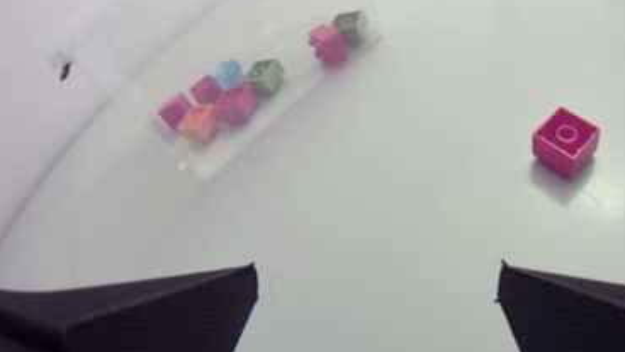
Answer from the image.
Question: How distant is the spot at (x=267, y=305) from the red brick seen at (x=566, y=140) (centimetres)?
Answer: 21.4

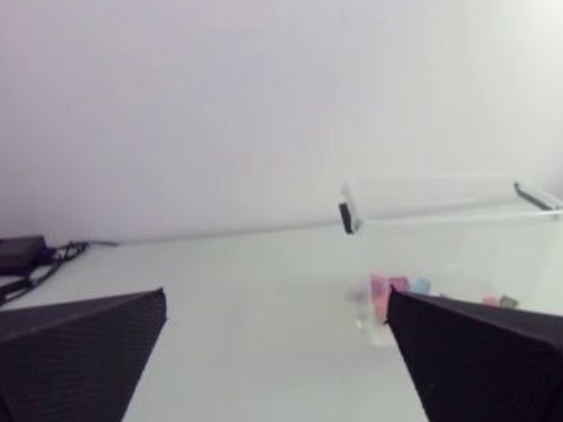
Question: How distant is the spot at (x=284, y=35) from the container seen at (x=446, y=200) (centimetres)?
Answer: 46.2

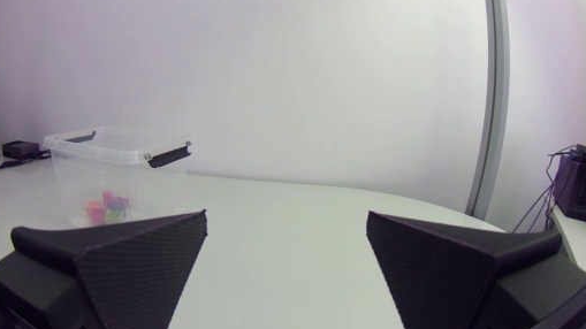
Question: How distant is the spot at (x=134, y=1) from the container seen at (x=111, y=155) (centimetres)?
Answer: 70.0

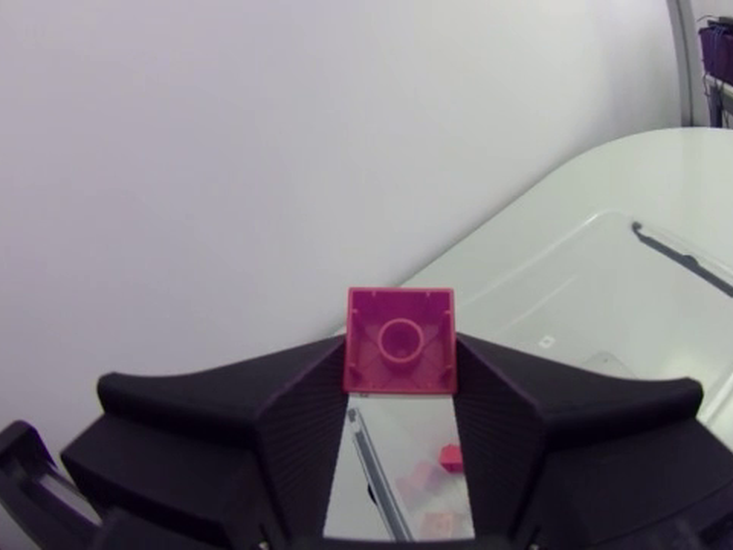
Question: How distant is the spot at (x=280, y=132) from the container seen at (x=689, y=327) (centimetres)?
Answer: 57.2

